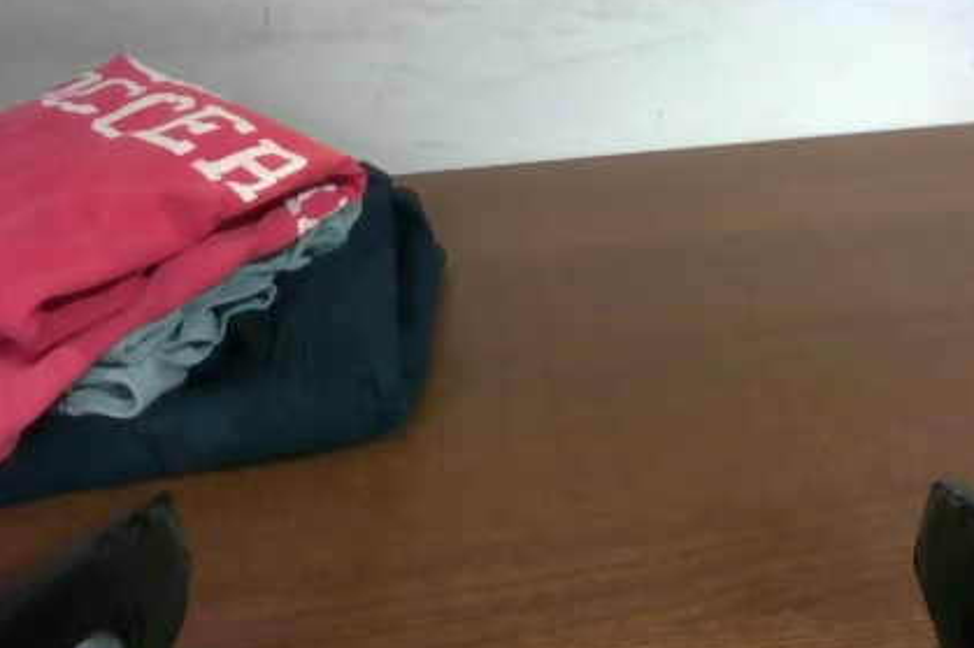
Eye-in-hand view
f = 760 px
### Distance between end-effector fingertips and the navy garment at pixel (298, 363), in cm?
Approx. 27.7 cm.

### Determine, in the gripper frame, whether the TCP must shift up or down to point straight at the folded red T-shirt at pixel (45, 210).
Down.

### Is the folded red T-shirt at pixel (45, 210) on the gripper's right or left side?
Left.

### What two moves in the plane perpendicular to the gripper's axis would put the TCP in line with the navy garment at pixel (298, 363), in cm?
11.9 cm left; 12.3 cm down.

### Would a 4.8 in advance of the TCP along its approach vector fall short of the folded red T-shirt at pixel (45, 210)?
Yep.

